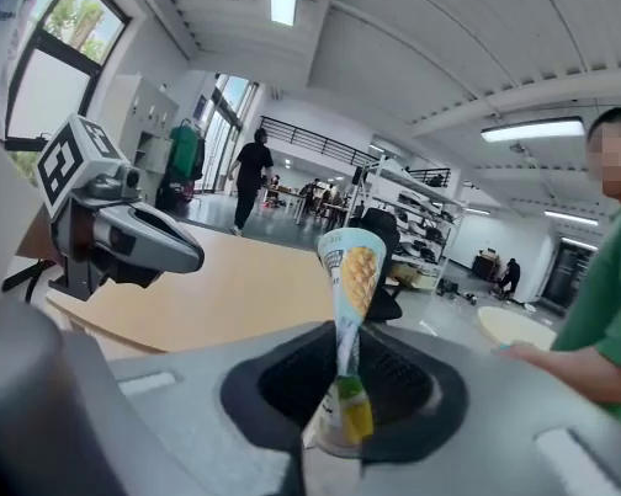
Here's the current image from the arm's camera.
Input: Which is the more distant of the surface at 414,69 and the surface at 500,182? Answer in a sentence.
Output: Ranking the surface at 414,69 and the surface at 500,182 by depth, the farther comes out as the surface at 500,182.
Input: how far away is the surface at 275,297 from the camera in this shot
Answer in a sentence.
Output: The surface at 275,297 appears at a camera distance of 0.76 metres.
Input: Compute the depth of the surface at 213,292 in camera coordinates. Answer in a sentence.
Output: From the look of it, the surface at 213,292 is 0.69 metres from the camera.
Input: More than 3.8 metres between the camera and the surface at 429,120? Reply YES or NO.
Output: NO
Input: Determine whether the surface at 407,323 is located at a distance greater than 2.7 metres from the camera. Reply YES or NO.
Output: NO
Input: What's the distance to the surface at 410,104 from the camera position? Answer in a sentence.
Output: The range from the camera to the surface at 410,104 is 1.85 metres.
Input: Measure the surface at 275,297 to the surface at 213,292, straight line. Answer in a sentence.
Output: The vector from the surface at 275,297 to the surface at 213,292 has a length of 0.24 metres.
